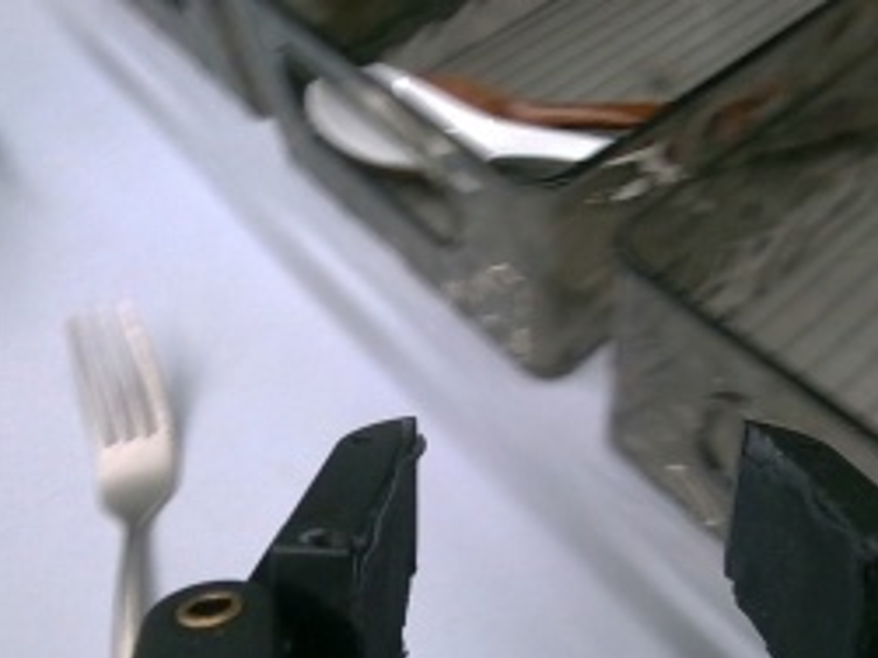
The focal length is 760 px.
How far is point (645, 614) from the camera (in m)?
0.189
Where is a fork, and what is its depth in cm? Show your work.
Location: (117, 372)
Edges: (100, 496), (173, 486)
Span in pixels = sqrt((173 - 100)^2 + (496 - 486)^2) = 74 px
True span: about 2.2 cm
Distance = focal length * true span / span in pixels = 760 * 2.2 / 74 = 22.6 cm
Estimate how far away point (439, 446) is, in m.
0.219
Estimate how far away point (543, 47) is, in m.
0.315
